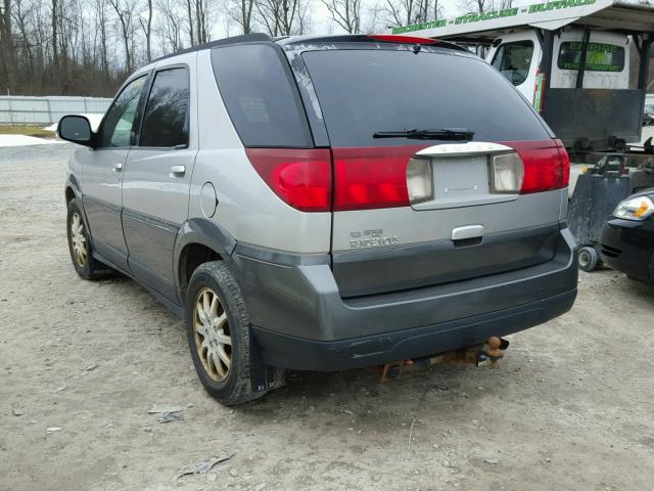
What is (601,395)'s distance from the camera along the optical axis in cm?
345

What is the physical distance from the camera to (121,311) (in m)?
4.79

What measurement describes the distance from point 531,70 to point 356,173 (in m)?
6.82

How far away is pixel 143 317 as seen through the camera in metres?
4.66

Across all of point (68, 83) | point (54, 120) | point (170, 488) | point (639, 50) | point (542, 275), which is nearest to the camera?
point (170, 488)

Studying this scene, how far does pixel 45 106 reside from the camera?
35344 mm

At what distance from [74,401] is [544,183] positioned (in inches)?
108

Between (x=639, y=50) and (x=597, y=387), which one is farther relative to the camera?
(x=639, y=50)

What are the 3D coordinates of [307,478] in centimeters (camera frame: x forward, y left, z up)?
(264, 9, -100)

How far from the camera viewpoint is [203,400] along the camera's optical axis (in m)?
3.35

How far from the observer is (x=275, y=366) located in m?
2.86

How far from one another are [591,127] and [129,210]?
701 cm

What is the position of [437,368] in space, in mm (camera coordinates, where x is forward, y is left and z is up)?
(3760, -677, -752)

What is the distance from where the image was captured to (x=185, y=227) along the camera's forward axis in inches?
130

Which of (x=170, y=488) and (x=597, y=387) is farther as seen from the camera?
(x=597, y=387)

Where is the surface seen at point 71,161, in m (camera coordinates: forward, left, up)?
(5.59, 2.32, 0.76)

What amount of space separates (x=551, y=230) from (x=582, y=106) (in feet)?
20.1

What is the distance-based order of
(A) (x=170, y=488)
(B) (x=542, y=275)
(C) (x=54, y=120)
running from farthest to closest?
1. (C) (x=54, y=120)
2. (B) (x=542, y=275)
3. (A) (x=170, y=488)

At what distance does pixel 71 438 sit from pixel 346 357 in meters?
1.44

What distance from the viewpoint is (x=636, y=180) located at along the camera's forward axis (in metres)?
7.24

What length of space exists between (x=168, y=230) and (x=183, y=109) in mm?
694

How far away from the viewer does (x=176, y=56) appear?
150 inches

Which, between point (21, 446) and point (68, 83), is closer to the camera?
point (21, 446)
